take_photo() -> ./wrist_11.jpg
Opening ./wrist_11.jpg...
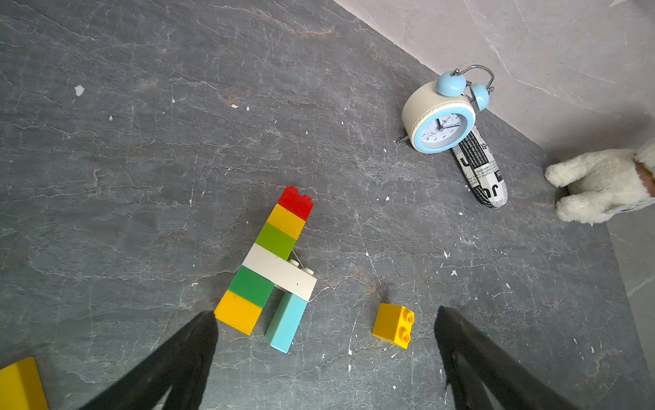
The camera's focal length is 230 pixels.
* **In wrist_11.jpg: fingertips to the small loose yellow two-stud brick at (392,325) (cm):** 16
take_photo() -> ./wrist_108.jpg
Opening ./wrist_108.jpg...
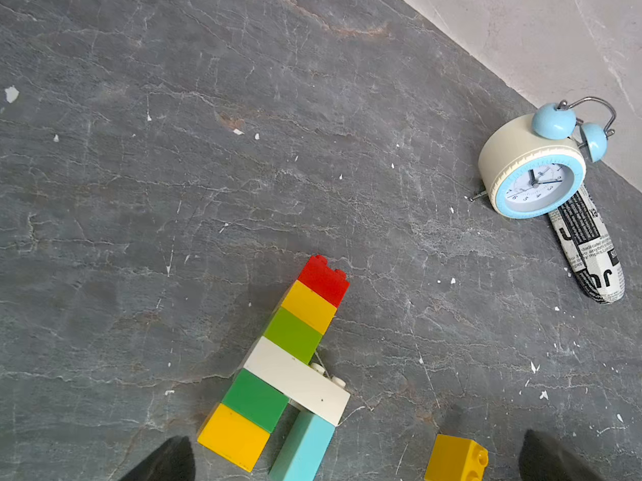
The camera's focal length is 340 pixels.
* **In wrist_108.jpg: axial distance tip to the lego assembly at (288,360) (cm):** 9
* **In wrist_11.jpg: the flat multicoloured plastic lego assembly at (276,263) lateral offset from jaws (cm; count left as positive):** +4
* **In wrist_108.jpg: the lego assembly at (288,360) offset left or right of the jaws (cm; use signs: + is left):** +4
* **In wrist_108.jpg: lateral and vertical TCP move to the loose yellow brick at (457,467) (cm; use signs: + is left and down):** [-7, +13]
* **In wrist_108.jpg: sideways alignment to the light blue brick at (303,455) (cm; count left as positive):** +3
